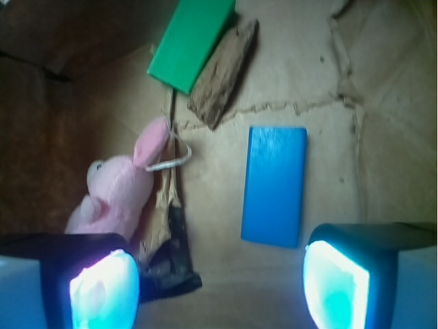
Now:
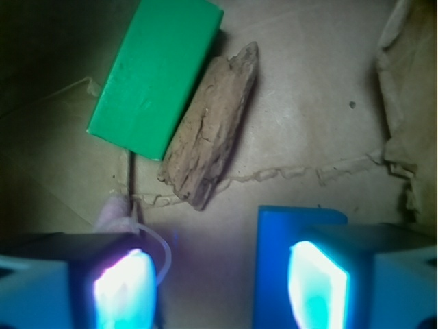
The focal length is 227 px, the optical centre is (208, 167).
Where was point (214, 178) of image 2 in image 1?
[222, 106]
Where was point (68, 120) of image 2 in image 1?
[134, 74]
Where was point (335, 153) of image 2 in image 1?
[306, 92]
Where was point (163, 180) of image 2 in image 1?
[190, 107]
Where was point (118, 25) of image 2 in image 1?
[169, 11]
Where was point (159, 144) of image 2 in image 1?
[190, 82]
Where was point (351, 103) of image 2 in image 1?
[321, 59]
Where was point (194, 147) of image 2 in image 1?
[209, 82]
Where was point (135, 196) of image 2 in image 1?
[174, 121]
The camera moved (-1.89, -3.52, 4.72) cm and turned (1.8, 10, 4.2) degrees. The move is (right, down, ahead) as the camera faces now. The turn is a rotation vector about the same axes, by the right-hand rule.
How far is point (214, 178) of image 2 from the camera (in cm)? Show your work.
In image 1: (222, 106)
Lens distortion: small
Without the rotation = (222, 106) rotated by (-1.8, -10, -4.2) degrees = (178, 114)
Parallax in y = 114 - 178 = -64 px
Pixels from centre = 114 - 167 = -53 px
Depth = (focal length · move down - pixels from centre · move ahead) / parallax = (227 · (-3.52) - (-53) · 4.72) / (-64) = (-799.04 - (-250.16)) / (-64) = -548.88 / (-64) = 8.6 cm
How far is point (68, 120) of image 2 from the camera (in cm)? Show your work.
In image 1: (134, 74)
Lens distortion: small
Without the rotation = (134, 74) rotated by (-1.8, -10, -4.2) degrees = (81, 83)
Parallax in y = 83 - 120 = -37 px
Pixels from centre = 83 - 167 = -84 px
Depth = (focal length · move down - pixels from centre · move ahead) / parallax = (227 · (-3.52) - (-84) · 4.72) / (-37) = (-799.04 - (-396.48)) / (-37) = -402.56 / (-37) = 10.9 cm
